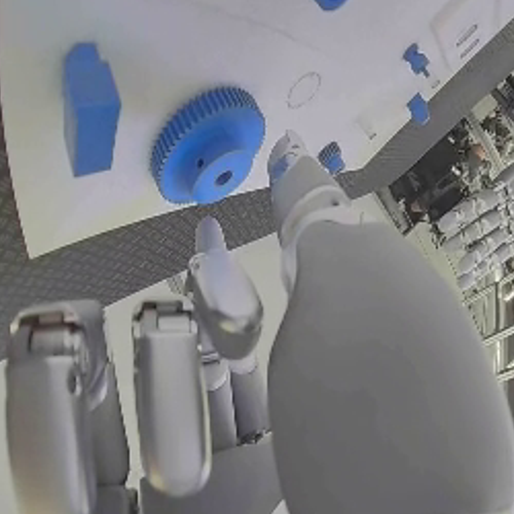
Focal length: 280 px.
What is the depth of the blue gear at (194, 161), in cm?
11.9
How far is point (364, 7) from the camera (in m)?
0.113
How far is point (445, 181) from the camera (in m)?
1.699
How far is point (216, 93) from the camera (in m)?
0.109
